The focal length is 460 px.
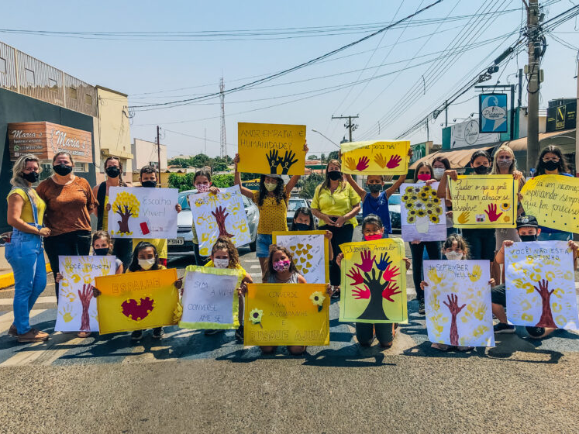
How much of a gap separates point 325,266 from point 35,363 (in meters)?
3.13

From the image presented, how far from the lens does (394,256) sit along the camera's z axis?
186 inches

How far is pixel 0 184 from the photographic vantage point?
13540 millimetres

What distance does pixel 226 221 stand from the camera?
5.87 metres

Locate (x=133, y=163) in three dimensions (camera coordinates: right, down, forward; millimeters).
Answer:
(-19033, -6486, 56517)

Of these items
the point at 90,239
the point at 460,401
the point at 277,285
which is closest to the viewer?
the point at 460,401

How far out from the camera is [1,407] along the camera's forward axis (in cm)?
347

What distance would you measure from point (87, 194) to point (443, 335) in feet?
13.7

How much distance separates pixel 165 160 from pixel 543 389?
6601 centimetres

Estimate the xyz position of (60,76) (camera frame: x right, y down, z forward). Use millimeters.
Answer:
(-9652, -5939, 19524)

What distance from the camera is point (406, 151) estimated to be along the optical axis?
5818mm

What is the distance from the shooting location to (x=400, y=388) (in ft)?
12.1

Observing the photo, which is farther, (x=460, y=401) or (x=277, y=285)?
(x=277, y=285)

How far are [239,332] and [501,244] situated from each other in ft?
10.6

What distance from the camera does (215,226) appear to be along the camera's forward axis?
228 inches

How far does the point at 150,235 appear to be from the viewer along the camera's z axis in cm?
561

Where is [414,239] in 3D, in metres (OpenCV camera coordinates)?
(1.52, 0.28, 5.62)

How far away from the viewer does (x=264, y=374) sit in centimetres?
400

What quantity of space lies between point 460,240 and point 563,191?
1380mm

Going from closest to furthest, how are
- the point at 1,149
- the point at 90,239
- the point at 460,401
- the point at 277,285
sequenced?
the point at 460,401, the point at 277,285, the point at 90,239, the point at 1,149

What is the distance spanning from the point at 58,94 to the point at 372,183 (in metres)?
17.6

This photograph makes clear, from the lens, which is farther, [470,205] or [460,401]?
[470,205]
